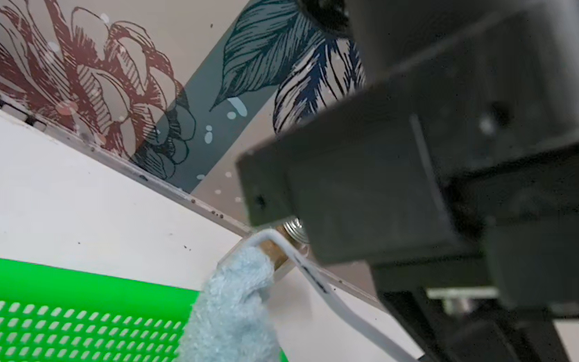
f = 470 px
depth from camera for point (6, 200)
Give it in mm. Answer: 398 mm
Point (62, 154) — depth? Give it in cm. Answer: 46.5 cm
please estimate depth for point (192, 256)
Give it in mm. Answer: 499 mm
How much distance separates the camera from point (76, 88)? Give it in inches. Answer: 20.6 in
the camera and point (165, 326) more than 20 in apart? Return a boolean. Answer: false
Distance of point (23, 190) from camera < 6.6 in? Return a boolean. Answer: false
